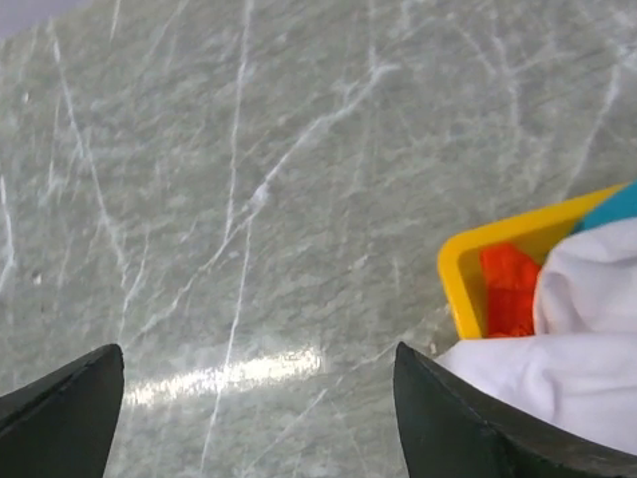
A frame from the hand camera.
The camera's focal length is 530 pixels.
What's the forward offset of the tangled t-shirts seen at (x=598, y=344) from the fingertips along the tool axis (centimetres)? Tell me briefly.
Answer:
Close to 7 cm.
Measure how far the tray seen at (x=471, y=260) is from the gripper's fingertips. Give it in centimetres. Tell me briefly.
Answer:
About 22 cm from the tray seen at (x=471, y=260).
does the tool need to go right to center on the tangled t-shirts seen at (x=598, y=344)
(Y/N)
Answer:
Y
